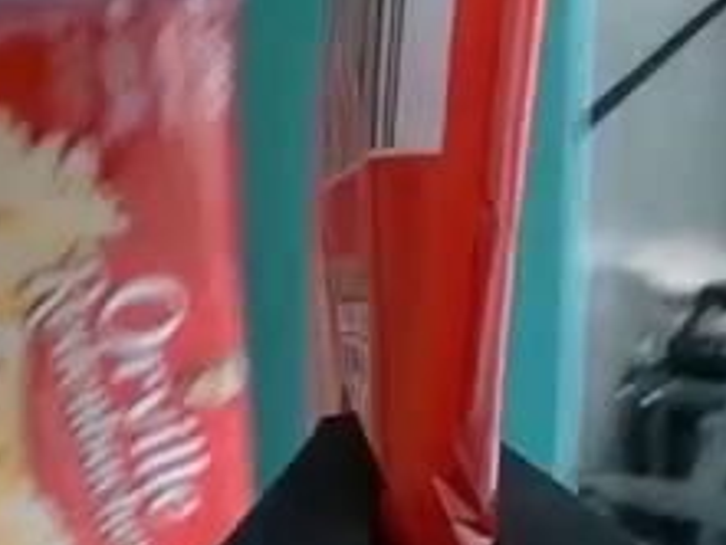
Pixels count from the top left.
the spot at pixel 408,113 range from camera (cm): 8.3
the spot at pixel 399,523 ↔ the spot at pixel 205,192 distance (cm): 12.5
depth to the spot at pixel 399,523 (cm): 8.1
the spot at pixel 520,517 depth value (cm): 8.2
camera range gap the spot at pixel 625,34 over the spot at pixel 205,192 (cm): 292.4
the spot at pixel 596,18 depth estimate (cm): 290.7
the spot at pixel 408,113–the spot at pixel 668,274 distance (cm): 390.6
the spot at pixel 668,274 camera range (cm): 383.8
